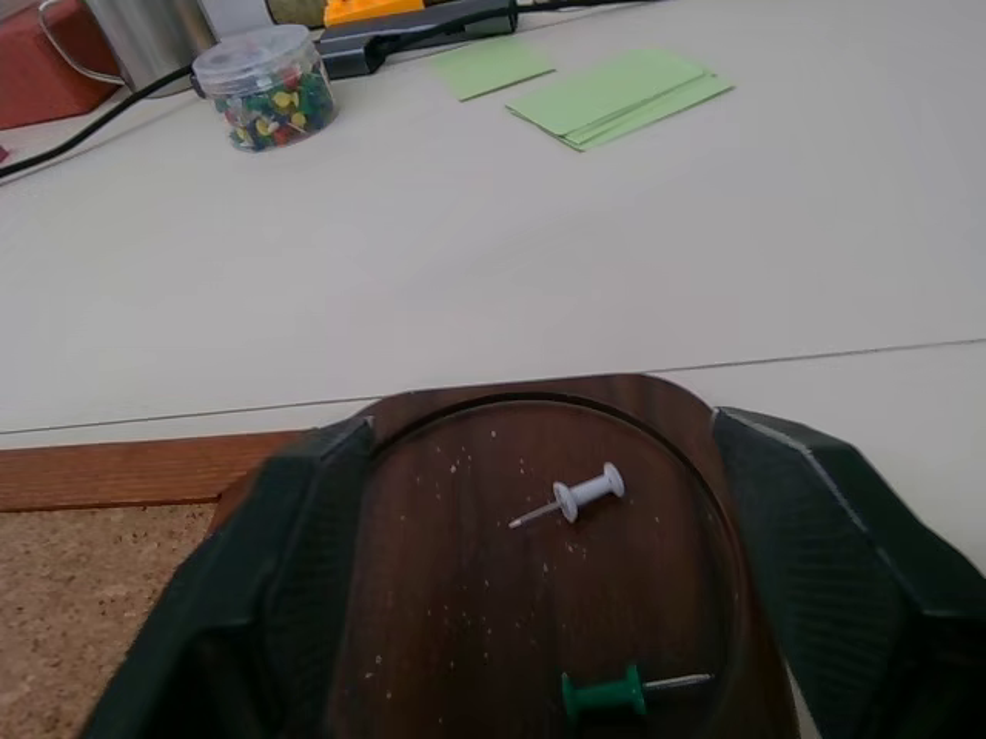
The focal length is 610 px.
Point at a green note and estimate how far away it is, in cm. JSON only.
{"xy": [481, 68], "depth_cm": 34.0}
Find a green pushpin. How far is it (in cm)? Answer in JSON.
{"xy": [618, 693], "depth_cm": 9.7}
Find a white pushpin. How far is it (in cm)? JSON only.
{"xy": [593, 488], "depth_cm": 12.5}
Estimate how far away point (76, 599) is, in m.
0.127
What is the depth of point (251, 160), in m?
0.311
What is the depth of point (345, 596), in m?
0.082
